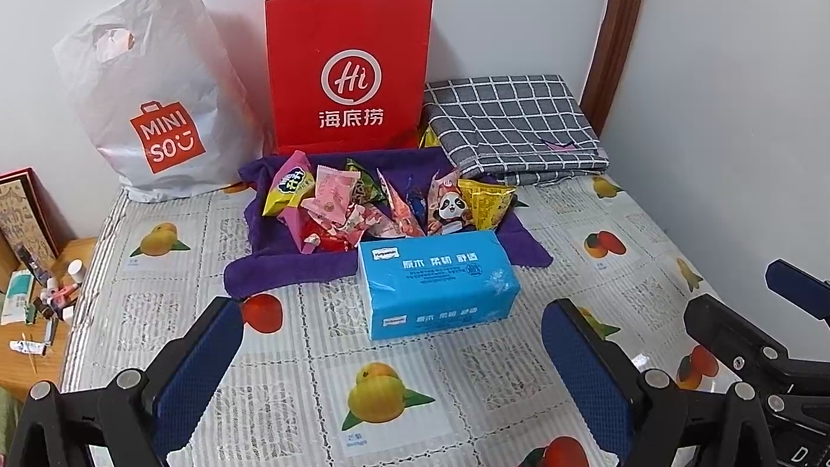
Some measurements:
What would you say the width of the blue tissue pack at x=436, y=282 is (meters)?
0.099 meters
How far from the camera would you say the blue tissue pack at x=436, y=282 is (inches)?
13.5 inches
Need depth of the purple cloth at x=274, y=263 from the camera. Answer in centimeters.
37.8 centimeters
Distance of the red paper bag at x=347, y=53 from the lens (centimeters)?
46.8 centimeters
